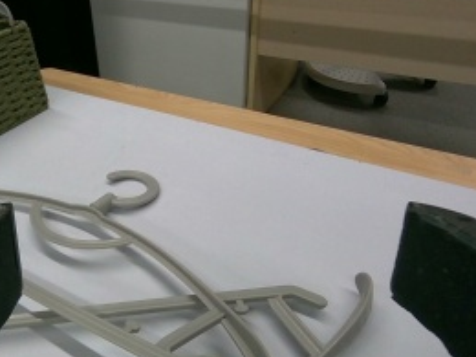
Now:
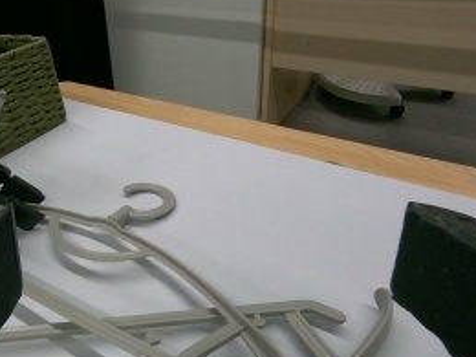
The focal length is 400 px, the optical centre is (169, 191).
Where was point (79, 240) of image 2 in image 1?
[61, 228]
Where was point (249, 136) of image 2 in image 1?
[234, 123]
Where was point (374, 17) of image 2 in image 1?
[359, 5]
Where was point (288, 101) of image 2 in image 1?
[274, 89]
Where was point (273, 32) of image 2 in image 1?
[259, 19]
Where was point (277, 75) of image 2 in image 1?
[263, 64]
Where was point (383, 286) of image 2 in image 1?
[365, 272]
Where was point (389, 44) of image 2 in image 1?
[374, 33]
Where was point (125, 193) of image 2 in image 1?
[108, 180]
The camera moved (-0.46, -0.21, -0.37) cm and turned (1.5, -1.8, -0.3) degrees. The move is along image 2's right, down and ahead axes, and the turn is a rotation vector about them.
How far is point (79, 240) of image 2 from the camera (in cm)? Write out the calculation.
Match in image 1: (61, 228)
Lens distortion: small
With the camera's turn undone = (61, 228) rotated by (-1.5, 1.8, 0.3) degrees = (74, 238)
Disparity in x = 74 − 79 = -5 px, too small to triangulate
Depth by eye ≈ 37.6 cm
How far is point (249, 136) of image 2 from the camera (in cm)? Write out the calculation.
Match in image 1: (234, 123)
Lens distortion: small
With the camera's turn undone = (234, 123) rotated by (-1.5, 1.8, 0.3) degrees = (247, 134)
Disparity in x = 247 − 249 = -2 px, too small to triangulate
Depth by eye ≈ 53.7 cm
